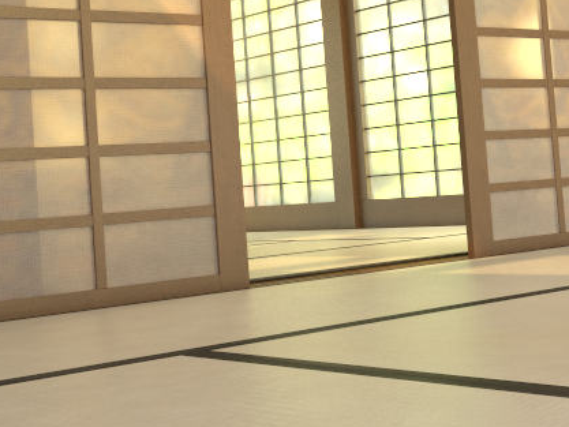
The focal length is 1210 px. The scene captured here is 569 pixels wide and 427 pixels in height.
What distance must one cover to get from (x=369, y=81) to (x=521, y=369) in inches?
235

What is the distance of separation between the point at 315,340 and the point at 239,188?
1370 millimetres

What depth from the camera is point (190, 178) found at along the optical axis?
11.1 feet

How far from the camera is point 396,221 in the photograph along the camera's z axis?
24.3 ft

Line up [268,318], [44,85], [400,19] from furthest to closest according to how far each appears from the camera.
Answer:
[400,19] > [44,85] > [268,318]

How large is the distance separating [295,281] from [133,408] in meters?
1.99

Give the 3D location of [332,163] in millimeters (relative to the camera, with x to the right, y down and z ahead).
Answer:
(310, -329, 7835)

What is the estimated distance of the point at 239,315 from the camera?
2678mm

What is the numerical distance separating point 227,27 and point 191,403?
202cm

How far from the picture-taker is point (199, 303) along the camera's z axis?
3.06 meters

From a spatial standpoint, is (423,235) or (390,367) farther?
(423,235)

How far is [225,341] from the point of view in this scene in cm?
223

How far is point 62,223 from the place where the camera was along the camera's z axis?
3.13 meters

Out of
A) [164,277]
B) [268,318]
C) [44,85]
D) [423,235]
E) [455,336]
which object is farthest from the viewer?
[423,235]

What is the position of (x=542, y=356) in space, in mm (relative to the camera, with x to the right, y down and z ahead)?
(372, 206, 1761)

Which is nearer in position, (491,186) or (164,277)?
(164,277)

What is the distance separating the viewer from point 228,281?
11.3 ft

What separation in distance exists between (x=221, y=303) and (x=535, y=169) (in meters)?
1.69

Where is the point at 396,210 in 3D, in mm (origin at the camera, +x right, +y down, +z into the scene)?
(683, -19, 7390)

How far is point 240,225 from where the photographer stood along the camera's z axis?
3.47m

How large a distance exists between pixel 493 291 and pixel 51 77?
1.25 meters

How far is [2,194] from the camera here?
9.96 feet

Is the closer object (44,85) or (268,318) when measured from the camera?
(268,318)
